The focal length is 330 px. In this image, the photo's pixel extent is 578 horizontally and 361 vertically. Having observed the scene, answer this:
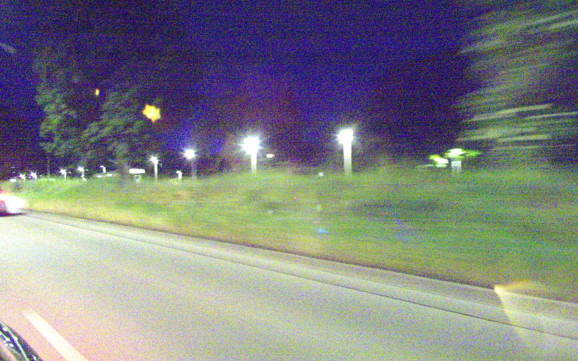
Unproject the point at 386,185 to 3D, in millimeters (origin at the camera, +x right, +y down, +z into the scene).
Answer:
(2299, 116, 7862)

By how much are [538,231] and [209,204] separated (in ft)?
29.7

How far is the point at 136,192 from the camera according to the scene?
15.8m

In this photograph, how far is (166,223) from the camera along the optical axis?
31.1ft

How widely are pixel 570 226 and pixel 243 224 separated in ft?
18.8

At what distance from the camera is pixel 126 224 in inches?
423

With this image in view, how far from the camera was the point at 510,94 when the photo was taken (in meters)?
6.15

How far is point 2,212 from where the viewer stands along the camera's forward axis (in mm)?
14754

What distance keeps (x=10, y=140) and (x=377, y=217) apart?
157 ft

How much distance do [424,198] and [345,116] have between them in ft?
93.5

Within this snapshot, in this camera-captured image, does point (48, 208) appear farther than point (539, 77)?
Yes

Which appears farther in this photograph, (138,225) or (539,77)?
(138,225)

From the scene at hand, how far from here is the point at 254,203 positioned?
9.80m

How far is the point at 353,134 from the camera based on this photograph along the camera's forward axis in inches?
1164

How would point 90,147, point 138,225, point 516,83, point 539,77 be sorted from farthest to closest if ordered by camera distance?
point 90,147 → point 138,225 → point 516,83 → point 539,77

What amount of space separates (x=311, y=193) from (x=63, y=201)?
13932 millimetres

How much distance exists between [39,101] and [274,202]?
51.9ft

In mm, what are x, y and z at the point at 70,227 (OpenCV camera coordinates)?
(-7897, 1663, 11782)

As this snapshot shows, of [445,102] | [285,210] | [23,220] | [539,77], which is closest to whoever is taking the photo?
[539,77]

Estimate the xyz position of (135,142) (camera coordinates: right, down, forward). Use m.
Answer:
(-7.75, -1.86, 16.46)

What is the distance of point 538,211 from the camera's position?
17.8 feet

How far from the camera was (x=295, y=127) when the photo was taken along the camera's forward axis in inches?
1442

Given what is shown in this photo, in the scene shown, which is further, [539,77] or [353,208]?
[353,208]
